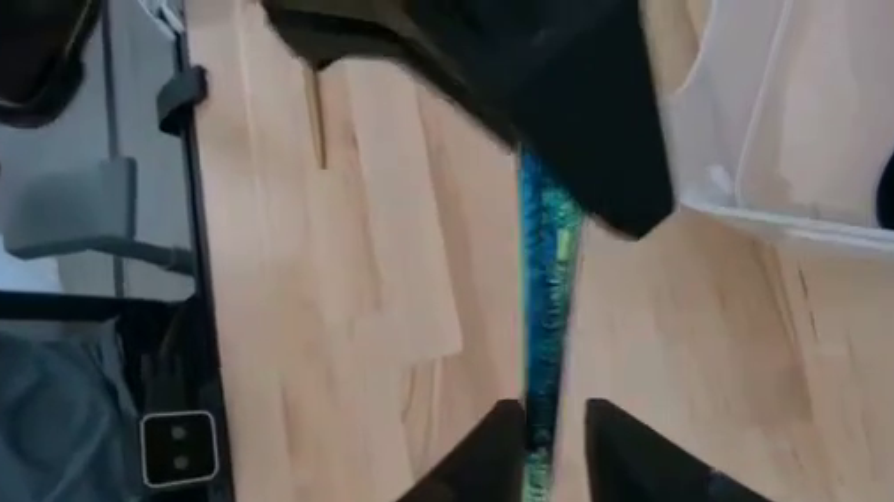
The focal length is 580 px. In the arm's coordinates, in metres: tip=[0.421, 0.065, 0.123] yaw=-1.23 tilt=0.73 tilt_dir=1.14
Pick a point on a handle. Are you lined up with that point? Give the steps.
Handle: pixel (543, 303)
Going straight down, the gripper lands at: (717, 406)
Gap right in the picture: about -0.001 m
Gap up in the picture: about 0.022 m
Picture right, in the arm's axes = (cos(yaw), sin(yaw)) = (cos(-1.23), sin(-1.23)) = (0.334, -0.942)
Picture up, in the arm's axes = (-sin(yaw), cos(yaw)) = (0.942, 0.334)
Move = gap right * picture right + gap up * picture up = -0.001 * (0.334, -0.942) + 0.022 * (0.942, 0.334) = (0.020, 0.008) m
Goal = tip + move = (0.421, 0.065) + (0.020, 0.008) = (0.441, 0.073) m
Length of the move = sqrt(0.020^2 + 0.008^2) = 0.022 m
Lined up (within 0.02 m)? 0.022 >= 0.02, so no
